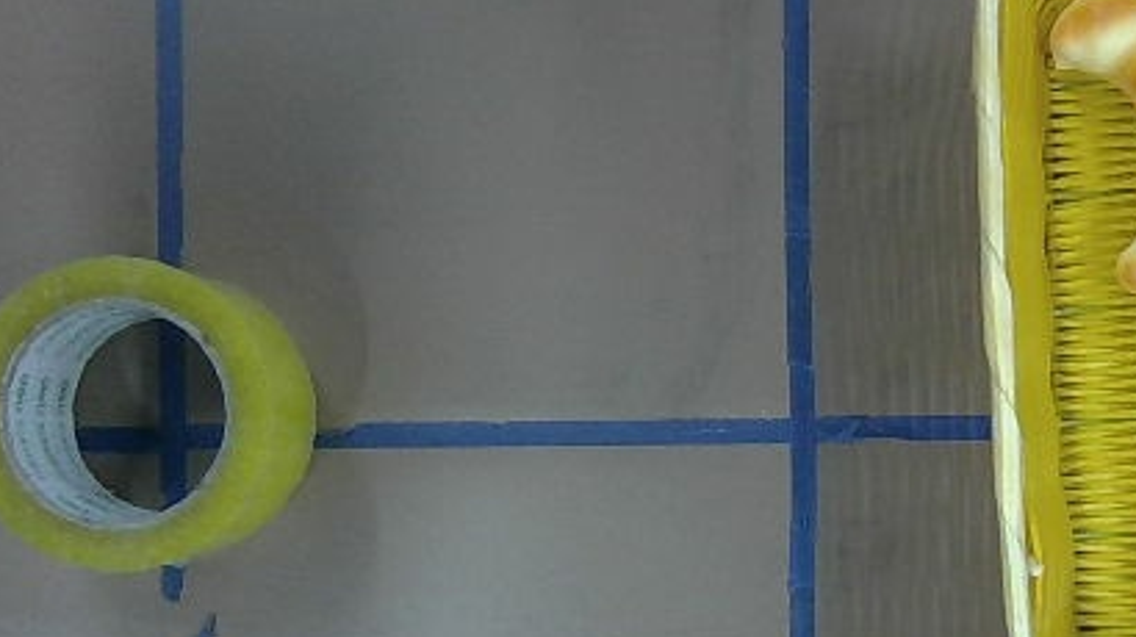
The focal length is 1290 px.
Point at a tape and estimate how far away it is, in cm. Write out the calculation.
Position in the image: (51, 328)
Edges: (85, 567), (184, 273)
Apparent size = sqrt((184 - 85)^2 + (567 - 273)^2) = 310 px
Actual size ≈ 10.8 cm
Depth = focal length * actual size / apparent size = 1290 * 10.8 / 310 = 44.9 cm
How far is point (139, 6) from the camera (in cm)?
49.2
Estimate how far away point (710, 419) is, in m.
0.497
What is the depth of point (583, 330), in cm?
49.6
